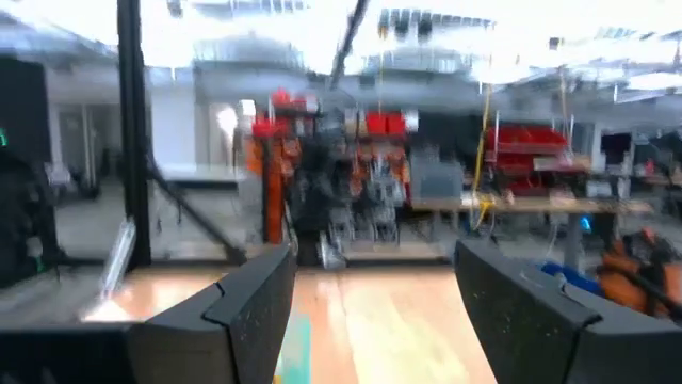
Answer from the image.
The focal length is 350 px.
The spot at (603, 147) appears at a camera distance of 3988 millimeters.
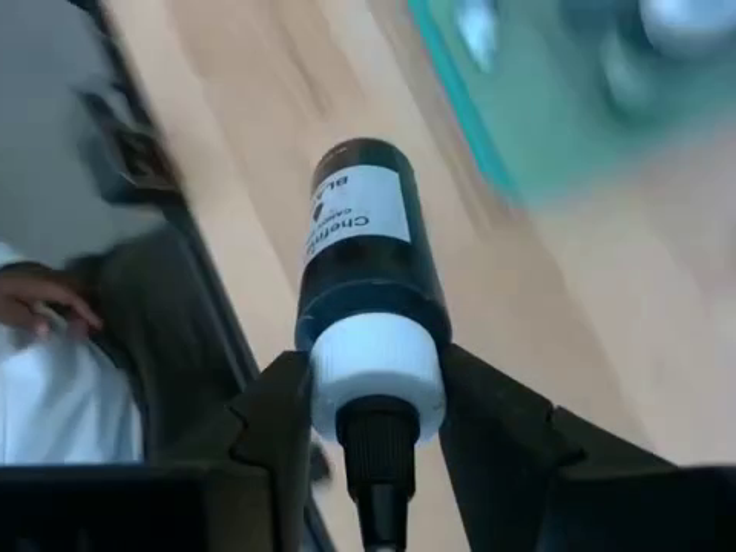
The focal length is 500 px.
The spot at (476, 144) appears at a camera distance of 256 millimeters.
